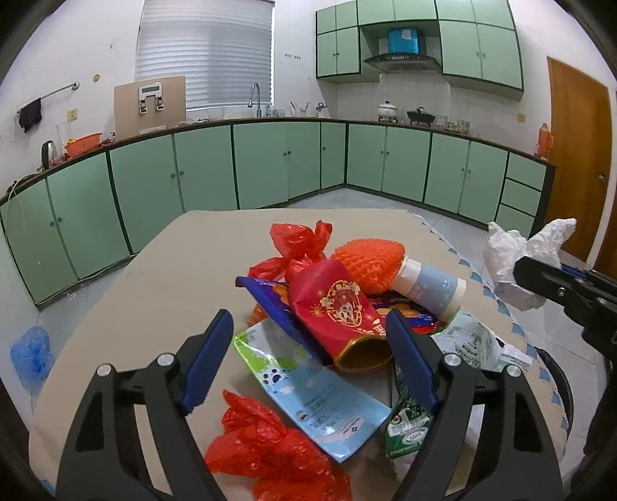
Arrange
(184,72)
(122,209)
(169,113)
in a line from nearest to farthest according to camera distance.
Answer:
(122,209) → (169,113) → (184,72)

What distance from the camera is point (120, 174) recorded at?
1.00 m

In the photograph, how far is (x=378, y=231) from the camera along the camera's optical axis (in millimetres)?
423

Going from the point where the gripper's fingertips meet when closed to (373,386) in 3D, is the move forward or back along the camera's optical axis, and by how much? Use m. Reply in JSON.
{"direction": "forward", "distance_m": 0.036}

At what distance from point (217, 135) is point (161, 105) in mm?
506

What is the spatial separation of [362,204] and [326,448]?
2163mm

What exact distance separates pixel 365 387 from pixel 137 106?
1840mm

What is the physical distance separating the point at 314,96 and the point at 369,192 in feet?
4.59

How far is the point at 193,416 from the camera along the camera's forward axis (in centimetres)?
13.8

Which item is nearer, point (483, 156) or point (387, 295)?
point (387, 295)

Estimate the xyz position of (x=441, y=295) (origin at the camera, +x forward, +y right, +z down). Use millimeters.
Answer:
(206, 128, 42)

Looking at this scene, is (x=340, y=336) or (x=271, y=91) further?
(x=271, y=91)

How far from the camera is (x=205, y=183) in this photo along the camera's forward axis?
147.5 cm

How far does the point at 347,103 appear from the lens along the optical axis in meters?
2.72

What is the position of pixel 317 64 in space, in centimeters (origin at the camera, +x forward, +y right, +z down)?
(226.7, 8.0, -235.6)

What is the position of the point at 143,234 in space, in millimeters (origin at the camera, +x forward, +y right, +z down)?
(1255, -1083, -123)

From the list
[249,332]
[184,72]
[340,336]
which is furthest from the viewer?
[184,72]

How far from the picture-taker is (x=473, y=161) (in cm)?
157.6

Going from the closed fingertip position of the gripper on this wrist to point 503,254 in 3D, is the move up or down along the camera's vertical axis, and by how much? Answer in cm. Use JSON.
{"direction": "up", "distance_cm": 3.4}

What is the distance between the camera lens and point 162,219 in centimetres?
132.4

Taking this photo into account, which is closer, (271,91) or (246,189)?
(246,189)

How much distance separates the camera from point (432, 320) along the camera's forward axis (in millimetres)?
210

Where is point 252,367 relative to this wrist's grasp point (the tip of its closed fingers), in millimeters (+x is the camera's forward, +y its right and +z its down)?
(18, -41, 46)

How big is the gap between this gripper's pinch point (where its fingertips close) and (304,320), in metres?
0.005

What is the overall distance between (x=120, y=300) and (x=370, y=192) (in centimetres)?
251.2

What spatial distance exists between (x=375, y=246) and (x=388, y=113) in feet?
8.15

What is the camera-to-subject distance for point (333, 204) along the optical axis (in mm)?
2114
